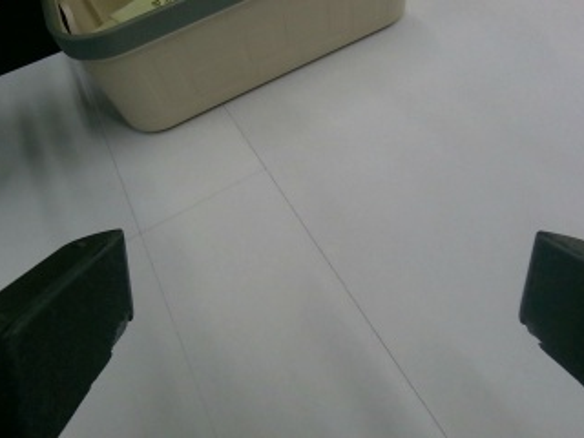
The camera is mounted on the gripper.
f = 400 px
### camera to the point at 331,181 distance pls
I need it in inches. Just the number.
10.0

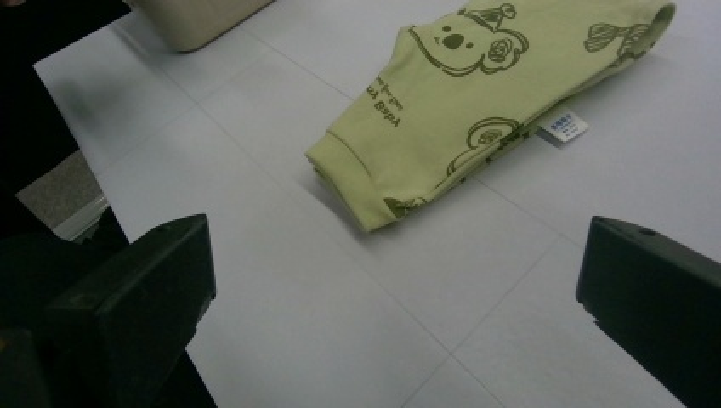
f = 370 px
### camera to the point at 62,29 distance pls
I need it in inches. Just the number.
35.9

